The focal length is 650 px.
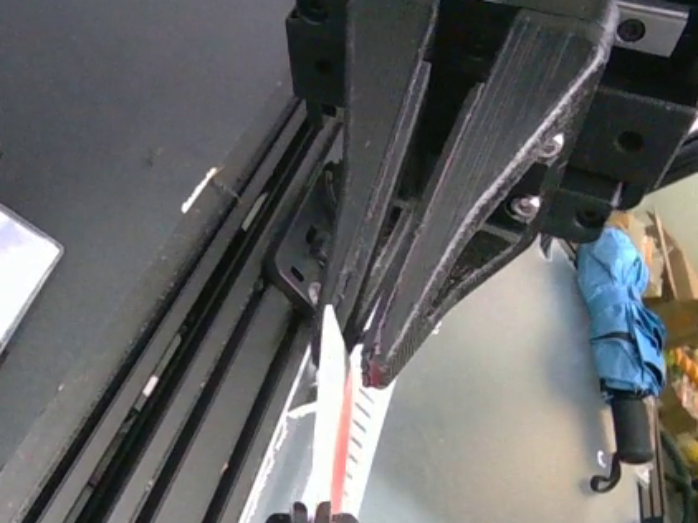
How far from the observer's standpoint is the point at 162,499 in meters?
0.26

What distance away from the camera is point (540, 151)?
134 millimetres

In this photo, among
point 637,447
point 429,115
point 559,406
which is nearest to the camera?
point 429,115

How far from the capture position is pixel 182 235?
335 millimetres

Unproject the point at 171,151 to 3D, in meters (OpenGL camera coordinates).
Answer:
(-0.097, 0.059, -0.351)

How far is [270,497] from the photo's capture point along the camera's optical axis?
0.30 meters

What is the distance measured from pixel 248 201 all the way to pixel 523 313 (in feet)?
1.11

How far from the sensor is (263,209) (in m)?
0.40

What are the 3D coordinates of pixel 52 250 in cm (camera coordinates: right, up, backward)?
(-11.7, 0.4, -25.0)

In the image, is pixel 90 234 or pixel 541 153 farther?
pixel 90 234

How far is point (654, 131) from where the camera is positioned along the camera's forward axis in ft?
0.53

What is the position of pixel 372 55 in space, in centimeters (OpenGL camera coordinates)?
(0.5, 4.2, -13.9)

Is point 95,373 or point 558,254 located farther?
point 558,254

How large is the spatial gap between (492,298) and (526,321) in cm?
6.2

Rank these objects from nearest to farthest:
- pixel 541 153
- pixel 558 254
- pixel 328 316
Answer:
pixel 328 316 → pixel 541 153 → pixel 558 254

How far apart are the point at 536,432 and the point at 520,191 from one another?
1.430 feet

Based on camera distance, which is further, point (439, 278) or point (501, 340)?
point (501, 340)

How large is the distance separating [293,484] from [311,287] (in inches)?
4.55

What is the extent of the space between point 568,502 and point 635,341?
0.22 metres

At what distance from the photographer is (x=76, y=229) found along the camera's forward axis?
28.5 cm

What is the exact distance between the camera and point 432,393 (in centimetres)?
45.1

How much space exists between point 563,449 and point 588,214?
0.45 m

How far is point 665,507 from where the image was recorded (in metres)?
0.71
